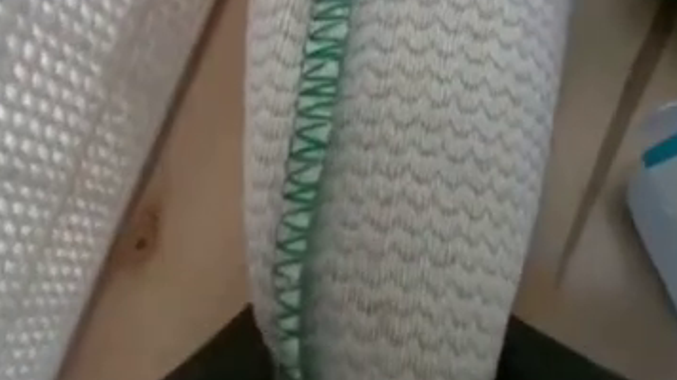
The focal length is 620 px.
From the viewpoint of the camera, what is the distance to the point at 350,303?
0.07m

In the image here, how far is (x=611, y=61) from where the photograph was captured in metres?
0.12

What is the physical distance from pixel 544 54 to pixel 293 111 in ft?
0.10

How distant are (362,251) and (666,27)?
81 mm

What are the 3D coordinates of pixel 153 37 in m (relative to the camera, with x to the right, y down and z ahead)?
(-0.037, -0.030, 0.122)

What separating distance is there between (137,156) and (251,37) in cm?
6.2

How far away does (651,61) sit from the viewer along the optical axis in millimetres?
117

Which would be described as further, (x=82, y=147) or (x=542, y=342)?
(x=82, y=147)

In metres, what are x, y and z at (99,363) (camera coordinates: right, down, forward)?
(-0.054, 0.039, 0.134)

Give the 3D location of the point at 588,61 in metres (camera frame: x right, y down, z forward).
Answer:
(0.048, -0.024, 0.120)

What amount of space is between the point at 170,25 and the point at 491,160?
0.261 ft

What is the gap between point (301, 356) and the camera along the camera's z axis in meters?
0.08

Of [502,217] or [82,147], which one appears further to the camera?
[82,147]

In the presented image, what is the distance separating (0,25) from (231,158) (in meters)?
0.06

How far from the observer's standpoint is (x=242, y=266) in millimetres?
129

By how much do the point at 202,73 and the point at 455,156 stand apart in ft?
0.27

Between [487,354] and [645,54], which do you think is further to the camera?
[645,54]

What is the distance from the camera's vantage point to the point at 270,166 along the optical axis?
77 millimetres

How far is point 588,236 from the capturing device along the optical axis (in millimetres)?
114

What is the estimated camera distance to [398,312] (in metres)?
0.07

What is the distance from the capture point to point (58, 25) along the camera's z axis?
0.318 feet
